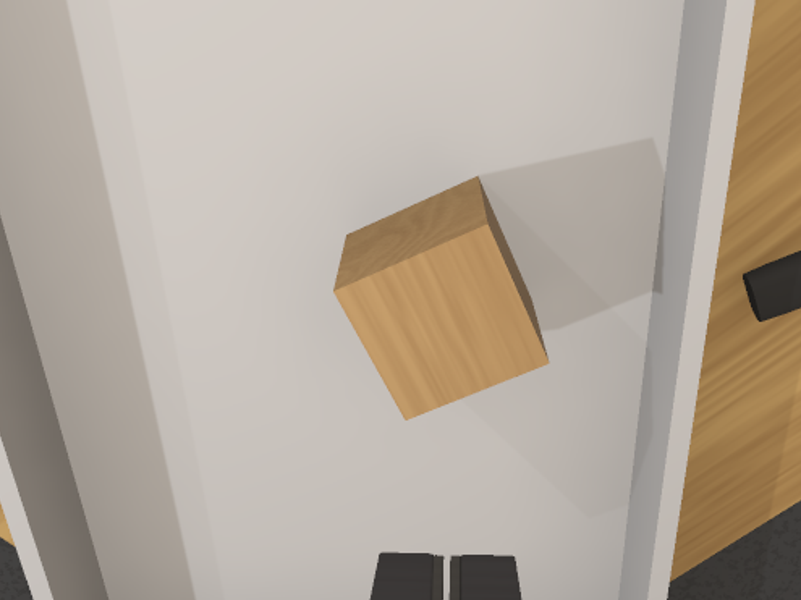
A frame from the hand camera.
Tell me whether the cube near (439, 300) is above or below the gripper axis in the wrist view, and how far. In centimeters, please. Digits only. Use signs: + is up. 0.7
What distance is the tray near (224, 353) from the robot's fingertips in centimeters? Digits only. 12.9
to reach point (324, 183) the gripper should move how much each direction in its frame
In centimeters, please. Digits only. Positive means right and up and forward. [-3.1, 2.1, 11.4]
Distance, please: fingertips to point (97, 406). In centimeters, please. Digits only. 15.2
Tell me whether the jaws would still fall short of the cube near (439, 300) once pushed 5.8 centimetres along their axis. yes
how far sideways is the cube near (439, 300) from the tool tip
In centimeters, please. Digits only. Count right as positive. -0.3
